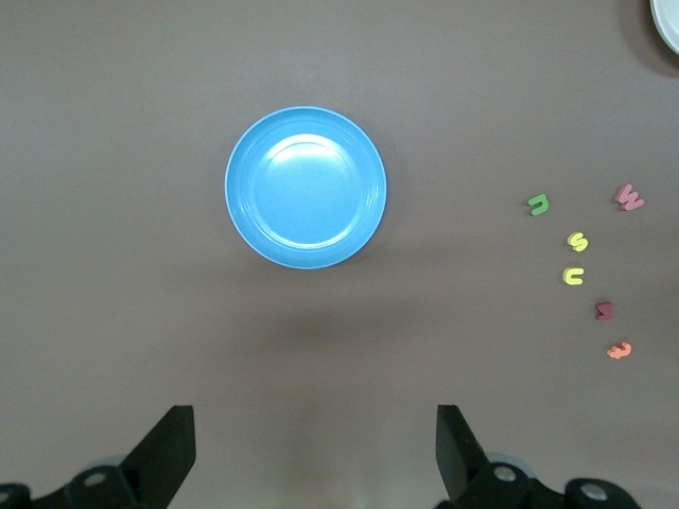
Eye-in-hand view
Question: What 3D move, in the hand's own frame, puts the fingertips on the blue plate at (305, 182)?
Answer: It needs 3.8 cm to the left, 12.7 cm up and 36.7 cm forward.

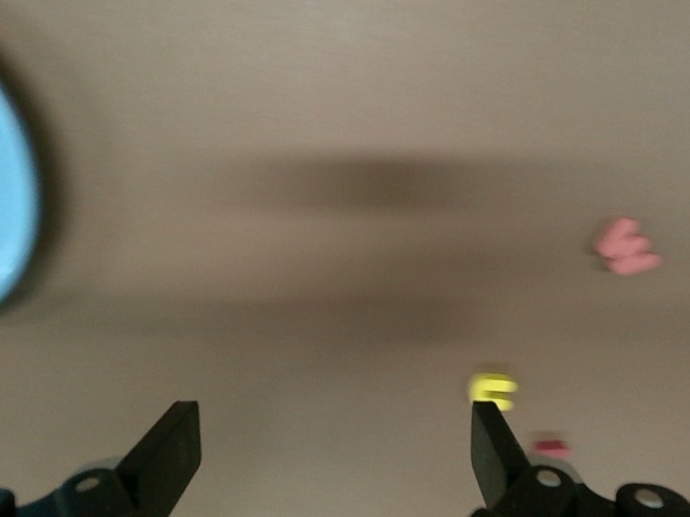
Question: What 3D move, in the hand's own frame, puts the fingertips on the blue plate at (8, 172)?
Answer: It needs 18.0 cm to the left, 8.9 cm up and 8.7 cm forward.

